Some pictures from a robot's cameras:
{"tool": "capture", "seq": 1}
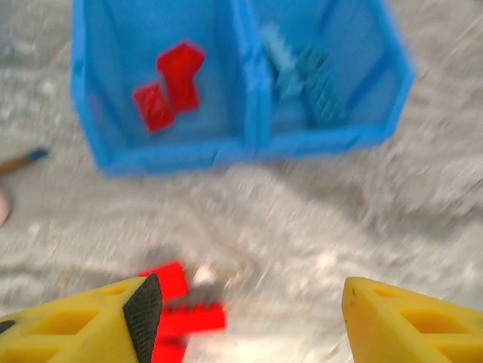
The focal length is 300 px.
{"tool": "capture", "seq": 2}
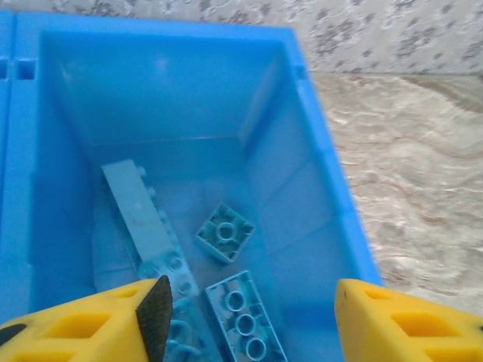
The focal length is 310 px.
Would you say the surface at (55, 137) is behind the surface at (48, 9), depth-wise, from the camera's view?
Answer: No
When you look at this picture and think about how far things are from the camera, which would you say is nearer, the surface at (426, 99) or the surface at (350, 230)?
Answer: surface at (350, 230)
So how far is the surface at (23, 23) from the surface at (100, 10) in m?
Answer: 0.115
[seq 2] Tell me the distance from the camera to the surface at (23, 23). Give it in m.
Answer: 0.149
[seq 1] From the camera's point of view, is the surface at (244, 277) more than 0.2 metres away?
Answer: Yes
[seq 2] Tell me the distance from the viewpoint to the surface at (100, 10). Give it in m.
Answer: 0.246
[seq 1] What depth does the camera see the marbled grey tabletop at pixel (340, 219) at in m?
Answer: 0.341
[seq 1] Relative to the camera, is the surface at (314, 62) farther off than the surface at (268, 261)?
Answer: Yes
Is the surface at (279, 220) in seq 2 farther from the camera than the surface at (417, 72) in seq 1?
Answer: No
